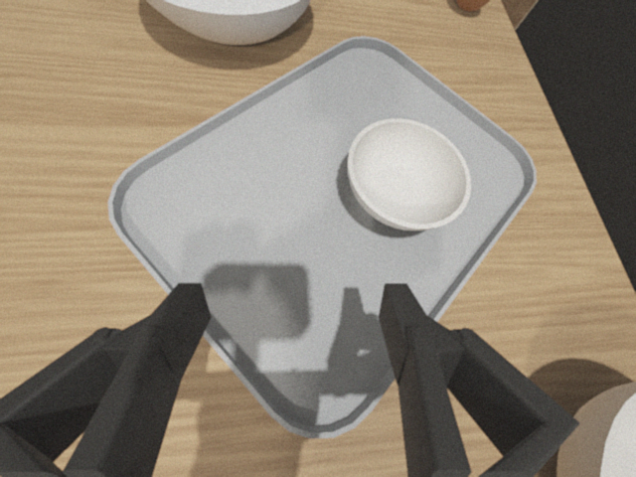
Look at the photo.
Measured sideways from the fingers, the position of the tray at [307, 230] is 4 mm to the right.
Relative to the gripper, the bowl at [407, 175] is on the right.
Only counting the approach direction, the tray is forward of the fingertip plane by 71 mm.
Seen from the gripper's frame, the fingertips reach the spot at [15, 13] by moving 239 mm to the left, 135 mm up and 193 mm forward.
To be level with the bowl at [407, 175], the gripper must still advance 111 mm.
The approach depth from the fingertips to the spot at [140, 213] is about 67 mm.
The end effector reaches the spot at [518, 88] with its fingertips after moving 216 mm to the right, 81 mm up and 218 mm forward.
